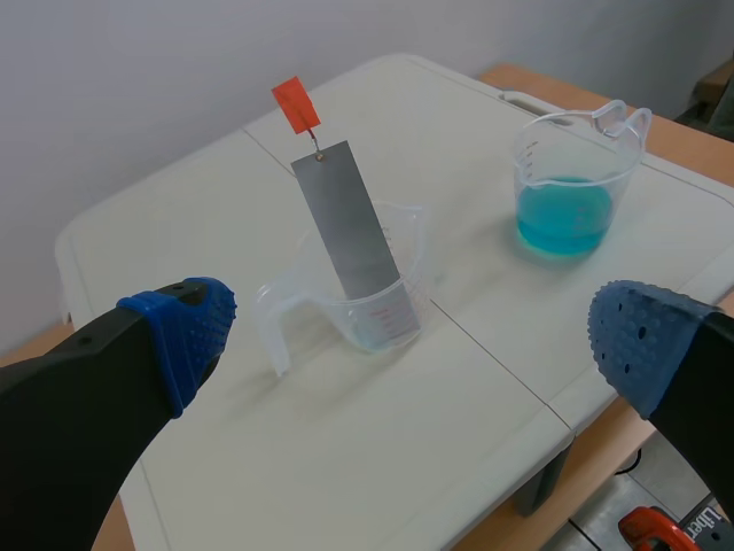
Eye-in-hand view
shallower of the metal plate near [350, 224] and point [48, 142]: metal plate near [350, 224]
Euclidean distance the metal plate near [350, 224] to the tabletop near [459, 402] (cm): 15.0
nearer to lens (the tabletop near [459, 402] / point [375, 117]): tabletop near [459, 402]
